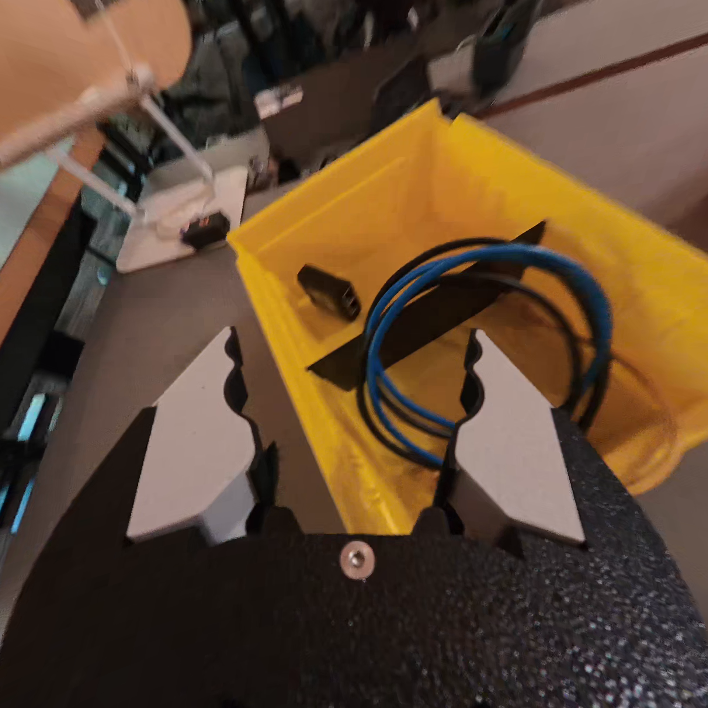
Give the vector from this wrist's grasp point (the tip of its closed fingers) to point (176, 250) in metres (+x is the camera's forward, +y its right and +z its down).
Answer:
(0.291, -0.265, -0.140)

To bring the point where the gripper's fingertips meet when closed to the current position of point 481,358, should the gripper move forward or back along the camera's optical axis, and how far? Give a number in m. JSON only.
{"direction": "back", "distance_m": 0.045}

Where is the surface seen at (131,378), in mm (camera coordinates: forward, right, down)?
(368, -275, 30)

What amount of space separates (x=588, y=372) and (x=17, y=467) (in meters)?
1.812

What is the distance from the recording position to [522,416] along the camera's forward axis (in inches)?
3.27

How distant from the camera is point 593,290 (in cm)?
16.7

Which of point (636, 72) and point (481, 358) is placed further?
point (636, 72)

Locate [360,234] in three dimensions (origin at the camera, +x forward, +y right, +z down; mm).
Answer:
(311, 7, -125)

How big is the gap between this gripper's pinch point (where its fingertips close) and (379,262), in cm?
20.0

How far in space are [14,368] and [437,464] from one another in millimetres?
510

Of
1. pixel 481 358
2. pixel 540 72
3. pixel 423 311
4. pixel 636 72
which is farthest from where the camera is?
pixel 540 72

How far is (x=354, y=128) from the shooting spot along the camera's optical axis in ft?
1.491

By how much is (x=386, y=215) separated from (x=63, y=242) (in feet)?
1.618

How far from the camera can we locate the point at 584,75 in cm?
35.5

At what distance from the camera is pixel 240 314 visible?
359 mm

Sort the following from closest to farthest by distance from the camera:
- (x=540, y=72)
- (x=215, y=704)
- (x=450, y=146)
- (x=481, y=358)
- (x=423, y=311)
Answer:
(x=215, y=704)
(x=481, y=358)
(x=423, y=311)
(x=450, y=146)
(x=540, y=72)

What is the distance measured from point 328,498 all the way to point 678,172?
1.413ft

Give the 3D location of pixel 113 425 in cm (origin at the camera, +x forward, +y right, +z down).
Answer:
(34.6, -28.0, 8.3)

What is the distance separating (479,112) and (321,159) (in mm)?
232

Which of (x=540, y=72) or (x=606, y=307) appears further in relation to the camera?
(x=540, y=72)

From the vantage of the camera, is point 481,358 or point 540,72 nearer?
point 481,358

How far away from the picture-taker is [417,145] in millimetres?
266

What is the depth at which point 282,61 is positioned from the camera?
4.995 feet

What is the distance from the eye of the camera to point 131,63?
306mm

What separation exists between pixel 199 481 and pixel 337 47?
263.3cm

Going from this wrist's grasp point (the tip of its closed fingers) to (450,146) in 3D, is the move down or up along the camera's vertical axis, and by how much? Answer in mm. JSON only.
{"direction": "up", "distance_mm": 163}

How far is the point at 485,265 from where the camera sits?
0.214 m
